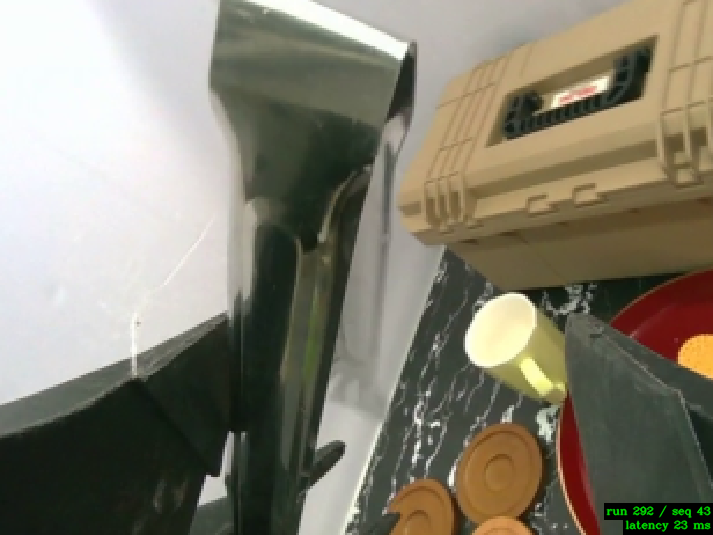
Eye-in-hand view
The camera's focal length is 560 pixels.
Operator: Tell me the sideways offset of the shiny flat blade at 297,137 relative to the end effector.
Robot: left 0.6 inches
